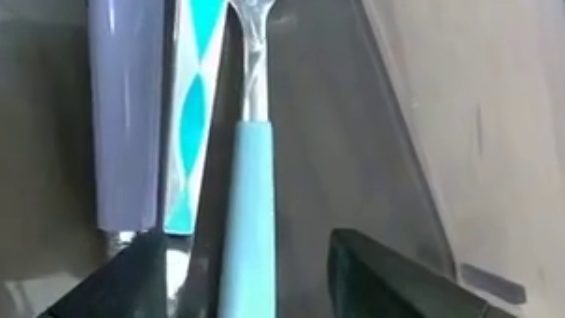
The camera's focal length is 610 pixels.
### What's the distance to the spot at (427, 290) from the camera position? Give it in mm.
82 mm

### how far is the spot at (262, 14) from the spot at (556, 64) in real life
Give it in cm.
10.0 cm

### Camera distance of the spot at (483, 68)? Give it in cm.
18.8 cm

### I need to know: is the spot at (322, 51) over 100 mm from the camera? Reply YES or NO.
YES

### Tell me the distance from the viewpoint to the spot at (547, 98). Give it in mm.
197 mm

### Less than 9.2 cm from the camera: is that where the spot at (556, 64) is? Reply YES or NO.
NO

